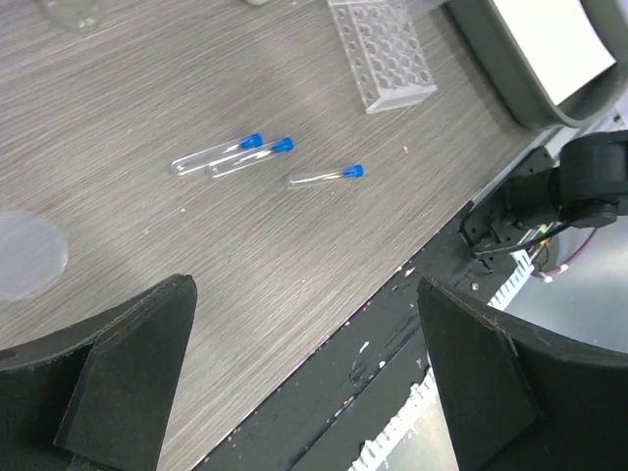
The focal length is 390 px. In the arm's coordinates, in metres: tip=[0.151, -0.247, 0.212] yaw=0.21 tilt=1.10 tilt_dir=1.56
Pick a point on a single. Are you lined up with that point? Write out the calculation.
Single: at (325, 176)
Spot straight below the gripper: (215, 297)
Error right in the image: about 0.101 m
Error up in the image: about 0.121 m
Image right, in the arm's axes = (cos(yaw), sin(yaw)) = (cos(0.21), sin(0.21)) = (0.978, 0.208)
Image up, in the arm's axes = (-sin(yaw), cos(yaw)) = (-0.208, 0.978)
Move = error right * image right + error up * image up = 0.101 * (0.978, 0.208) + 0.121 * (-0.208, 0.978) = (0.074, 0.139) m
Target = tip + move = (0.151, -0.247) + (0.074, 0.139) = (0.225, -0.108) m
Length of the move = sqrt(0.074^2 + 0.139^2) = 0.157 m
Lined up (within 0.02 m)? 0.157 >= 0.02, so no
